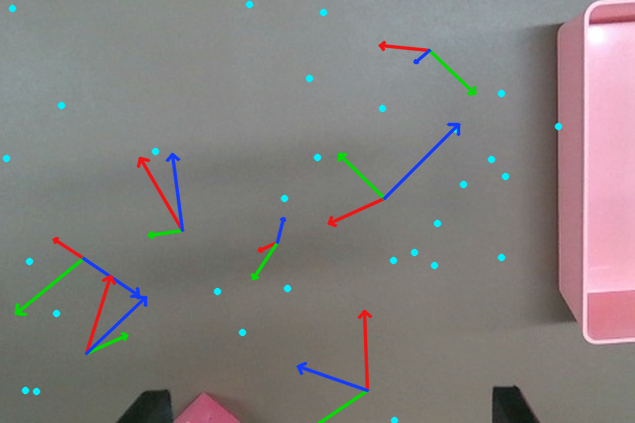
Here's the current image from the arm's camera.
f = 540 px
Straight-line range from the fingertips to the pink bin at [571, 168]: 45 cm.
